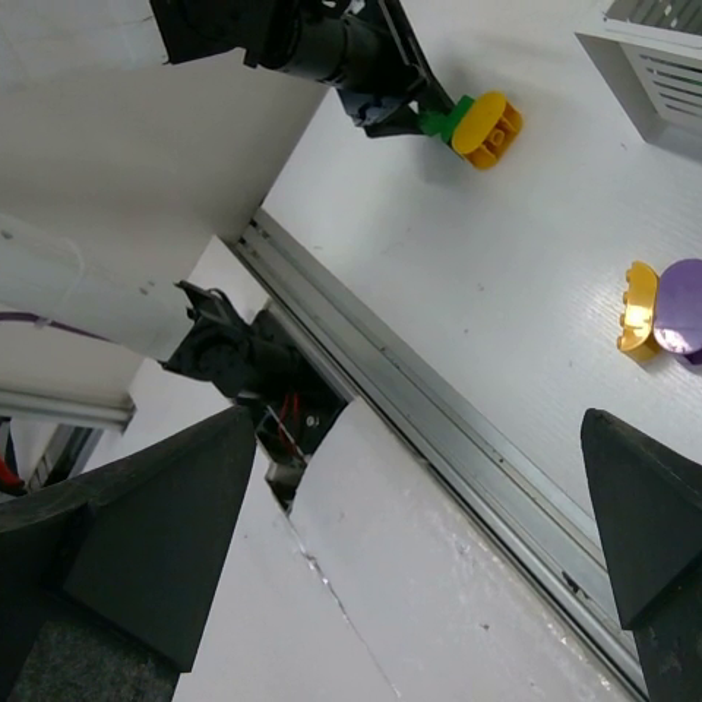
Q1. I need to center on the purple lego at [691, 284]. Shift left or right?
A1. Right, judging by the image.

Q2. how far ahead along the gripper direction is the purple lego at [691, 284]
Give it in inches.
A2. Still 7.1 inches.

